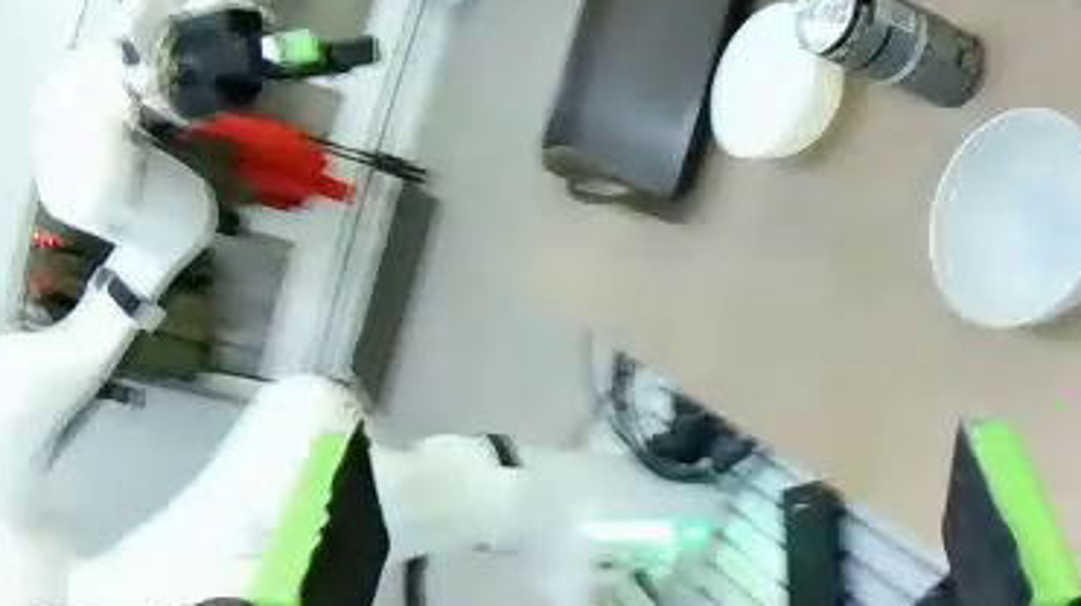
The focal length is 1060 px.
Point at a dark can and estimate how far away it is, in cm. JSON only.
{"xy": [858, 27], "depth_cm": 56.4}
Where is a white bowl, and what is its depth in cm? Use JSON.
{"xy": [773, 88], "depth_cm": 72.2}
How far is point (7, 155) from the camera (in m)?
3.842
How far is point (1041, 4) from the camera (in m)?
0.587
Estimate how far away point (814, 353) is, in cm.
68.5
